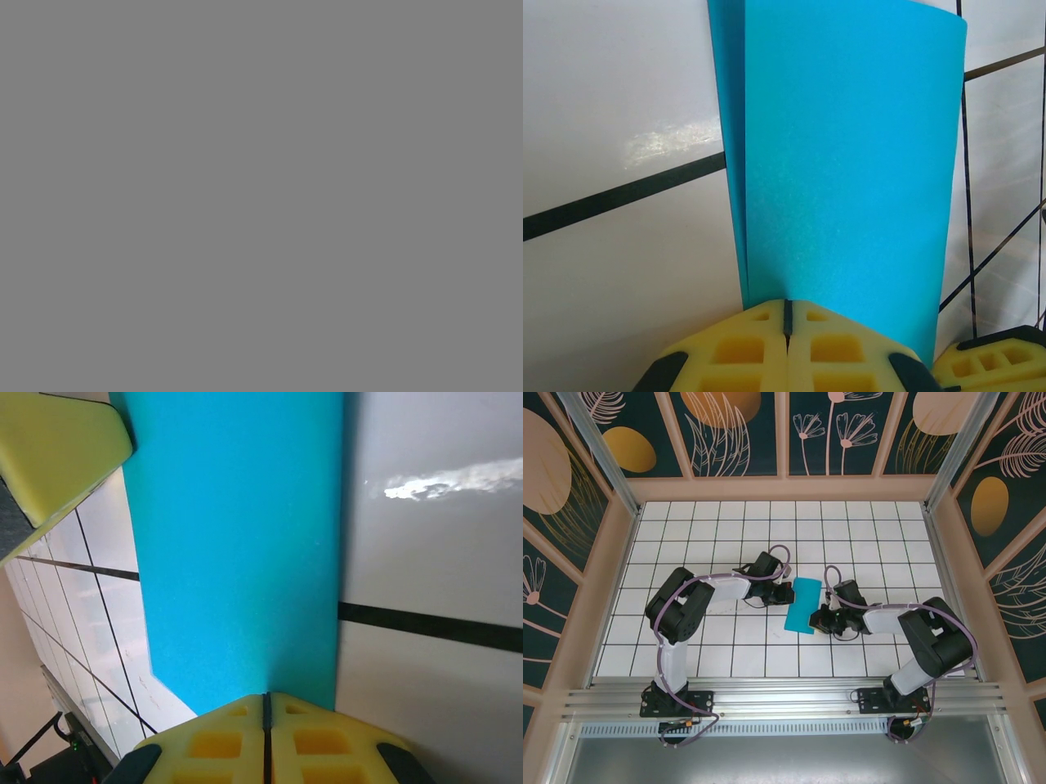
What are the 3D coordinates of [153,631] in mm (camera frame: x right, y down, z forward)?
(-48, 18, 143)

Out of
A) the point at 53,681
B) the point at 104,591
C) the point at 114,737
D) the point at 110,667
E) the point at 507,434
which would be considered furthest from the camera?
the point at 53,681

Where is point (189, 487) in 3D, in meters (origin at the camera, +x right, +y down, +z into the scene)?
(-0.020, -0.029, 0.090)

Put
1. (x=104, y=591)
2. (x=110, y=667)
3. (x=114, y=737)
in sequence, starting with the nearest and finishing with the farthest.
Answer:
(x=104, y=591) < (x=110, y=667) < (x=114, y=737)

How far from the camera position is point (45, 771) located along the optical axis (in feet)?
1.27

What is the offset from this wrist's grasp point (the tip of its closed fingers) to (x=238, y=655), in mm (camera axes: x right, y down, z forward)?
(-9, -15, 5)

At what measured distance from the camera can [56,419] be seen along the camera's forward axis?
0.285 ft

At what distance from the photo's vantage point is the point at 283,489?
66 mm

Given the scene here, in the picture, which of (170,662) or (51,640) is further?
(51,640)

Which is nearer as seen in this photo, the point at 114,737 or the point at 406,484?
the point at 406,484

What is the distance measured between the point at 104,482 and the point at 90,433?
43mm

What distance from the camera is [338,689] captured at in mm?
74

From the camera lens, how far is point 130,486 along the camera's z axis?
0.12 m

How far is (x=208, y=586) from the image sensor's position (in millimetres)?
99

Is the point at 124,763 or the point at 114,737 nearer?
the point at 124,763

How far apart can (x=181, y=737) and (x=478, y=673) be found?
56 millimetres

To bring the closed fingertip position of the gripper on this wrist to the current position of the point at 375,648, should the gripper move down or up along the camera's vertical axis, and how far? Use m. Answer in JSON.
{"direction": "up", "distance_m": 0.023}

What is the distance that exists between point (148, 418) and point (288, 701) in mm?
90

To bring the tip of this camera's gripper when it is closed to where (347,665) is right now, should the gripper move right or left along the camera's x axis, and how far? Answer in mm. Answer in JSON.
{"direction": "right", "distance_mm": 17}

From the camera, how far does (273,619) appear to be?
8.1 centimetres

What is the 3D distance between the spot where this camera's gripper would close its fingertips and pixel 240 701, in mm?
14

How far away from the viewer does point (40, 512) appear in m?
0.09

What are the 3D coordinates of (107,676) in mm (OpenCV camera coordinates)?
(-116, 64, 241)

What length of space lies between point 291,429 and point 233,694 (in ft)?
0.27

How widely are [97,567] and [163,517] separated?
93 millimetres

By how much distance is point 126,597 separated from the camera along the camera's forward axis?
157 mm
